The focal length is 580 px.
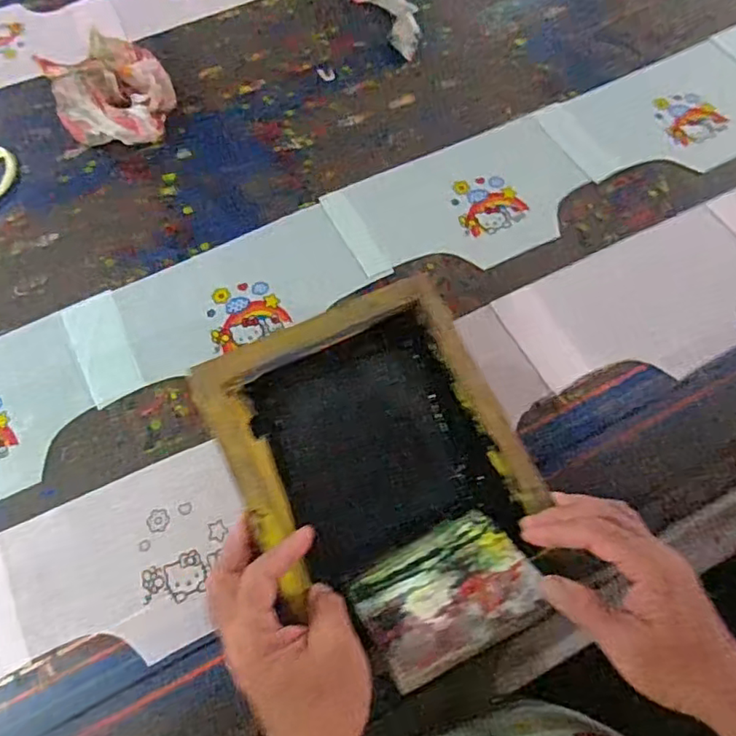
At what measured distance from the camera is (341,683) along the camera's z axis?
0.384 m

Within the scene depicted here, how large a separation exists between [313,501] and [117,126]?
46.9 cm

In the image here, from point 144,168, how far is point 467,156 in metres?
0.378

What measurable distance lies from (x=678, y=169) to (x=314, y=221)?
42.3cm

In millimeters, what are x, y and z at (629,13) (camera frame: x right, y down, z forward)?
(351, -475, 762)

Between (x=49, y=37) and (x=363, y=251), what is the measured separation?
0.539 meters

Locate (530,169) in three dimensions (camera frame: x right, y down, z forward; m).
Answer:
(0.188, -0.230, 0.662)

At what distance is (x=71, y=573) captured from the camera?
1.589 feet

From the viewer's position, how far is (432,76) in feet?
2.360

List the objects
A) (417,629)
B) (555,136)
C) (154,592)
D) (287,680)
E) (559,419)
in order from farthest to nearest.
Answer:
(555,136) > (559,419) > (154,592) > (417,629) > (287,680)

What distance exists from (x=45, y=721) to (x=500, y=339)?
0.505m

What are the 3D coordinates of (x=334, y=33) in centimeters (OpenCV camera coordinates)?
(-4.5, -44.9, 75.8)

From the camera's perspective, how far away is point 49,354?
0.567 m

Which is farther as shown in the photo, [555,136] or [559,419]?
[555,136]

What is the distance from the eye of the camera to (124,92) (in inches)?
25.61

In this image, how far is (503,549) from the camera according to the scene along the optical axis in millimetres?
454

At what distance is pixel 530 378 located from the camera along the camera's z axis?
0.564 metres

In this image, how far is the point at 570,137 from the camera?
68.6cm

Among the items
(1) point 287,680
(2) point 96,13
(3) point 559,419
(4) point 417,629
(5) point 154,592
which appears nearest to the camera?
(1) point 287,680

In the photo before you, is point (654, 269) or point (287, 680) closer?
point (287, 680)

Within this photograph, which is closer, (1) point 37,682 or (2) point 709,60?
(1) point 37,682

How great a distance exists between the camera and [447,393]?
0.519m

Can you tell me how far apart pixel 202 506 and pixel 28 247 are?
0.360 meters
